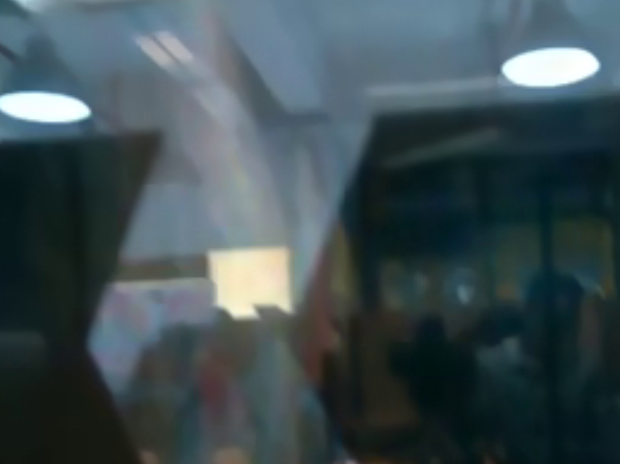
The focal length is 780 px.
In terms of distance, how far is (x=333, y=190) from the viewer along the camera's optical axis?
0.794 m

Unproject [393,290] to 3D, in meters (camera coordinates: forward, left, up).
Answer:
(0.759, -0.082, -0.058)

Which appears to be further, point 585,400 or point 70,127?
point 70,127

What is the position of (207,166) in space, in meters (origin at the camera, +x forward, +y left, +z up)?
(0.838, 0.108, 0.068)

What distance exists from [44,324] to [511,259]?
0.483 metres

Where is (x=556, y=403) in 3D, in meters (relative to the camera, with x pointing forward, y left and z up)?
(0.713, -0.232, -0.161)

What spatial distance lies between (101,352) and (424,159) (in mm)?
385

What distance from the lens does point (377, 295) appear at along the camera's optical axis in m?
0.761

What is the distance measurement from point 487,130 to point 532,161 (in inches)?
2.18

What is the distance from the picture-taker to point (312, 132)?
2.753ft

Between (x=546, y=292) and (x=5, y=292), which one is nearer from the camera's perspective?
(x=546, y=292)

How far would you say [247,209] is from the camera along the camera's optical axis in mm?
810

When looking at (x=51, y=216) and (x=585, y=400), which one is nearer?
(x=585, y=400)

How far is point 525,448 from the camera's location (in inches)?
28.01

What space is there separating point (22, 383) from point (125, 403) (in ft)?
0.379

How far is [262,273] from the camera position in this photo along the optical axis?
78.8 centimetres

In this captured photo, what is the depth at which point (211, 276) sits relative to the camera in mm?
797

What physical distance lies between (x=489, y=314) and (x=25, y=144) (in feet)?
1.716

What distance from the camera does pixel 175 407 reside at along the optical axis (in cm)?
78.0

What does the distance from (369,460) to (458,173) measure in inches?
11.58

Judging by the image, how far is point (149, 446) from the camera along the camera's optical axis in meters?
0.779
